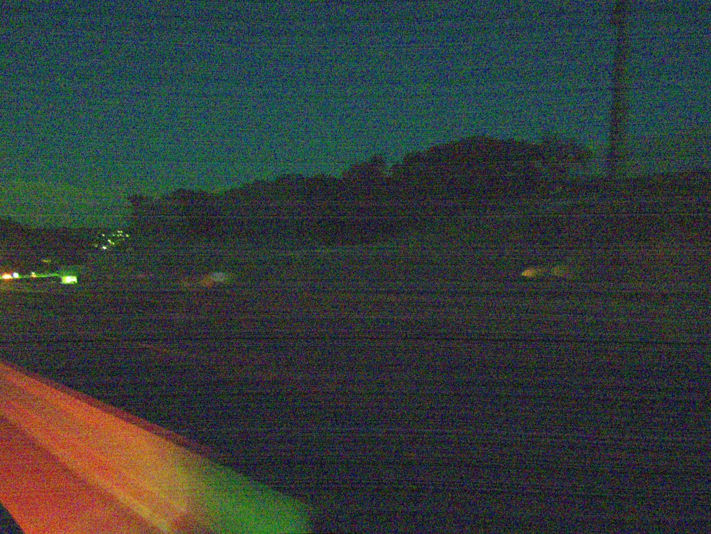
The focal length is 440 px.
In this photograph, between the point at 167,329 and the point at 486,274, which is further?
the point at 486,274

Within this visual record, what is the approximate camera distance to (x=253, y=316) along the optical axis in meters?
14.1

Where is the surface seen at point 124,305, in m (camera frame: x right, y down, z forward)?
(-10.85, 1.78, 20.13)

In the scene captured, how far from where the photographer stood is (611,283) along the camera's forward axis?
5747 centimetres

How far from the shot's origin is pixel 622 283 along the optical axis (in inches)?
2238

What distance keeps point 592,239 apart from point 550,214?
11.6 meters

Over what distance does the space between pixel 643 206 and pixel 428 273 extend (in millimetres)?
33011

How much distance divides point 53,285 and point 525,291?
55482 mm

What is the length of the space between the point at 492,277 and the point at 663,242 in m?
22.0

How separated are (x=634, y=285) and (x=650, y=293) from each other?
2.15 metres

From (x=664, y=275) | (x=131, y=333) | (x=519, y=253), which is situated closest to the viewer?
(x=131, y=333)

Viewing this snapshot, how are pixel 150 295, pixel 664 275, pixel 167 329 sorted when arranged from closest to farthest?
pixel 167 329 < pixel 150 295 < pixel 664 275

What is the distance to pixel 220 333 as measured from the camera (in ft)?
35.8

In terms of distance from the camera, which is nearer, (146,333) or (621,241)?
(146,333)

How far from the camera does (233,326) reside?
12.4 metres

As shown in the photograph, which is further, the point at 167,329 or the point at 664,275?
the point at 664,275

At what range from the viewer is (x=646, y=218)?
67503 mm

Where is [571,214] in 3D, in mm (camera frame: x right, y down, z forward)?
(35617, -8434, 76147)

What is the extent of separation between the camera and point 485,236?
8123 centimetres

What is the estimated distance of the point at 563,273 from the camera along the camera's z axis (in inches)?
2463

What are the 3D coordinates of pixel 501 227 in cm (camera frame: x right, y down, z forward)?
(2604, -697, 8166)

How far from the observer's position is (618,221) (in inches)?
2738

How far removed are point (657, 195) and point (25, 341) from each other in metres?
82.0
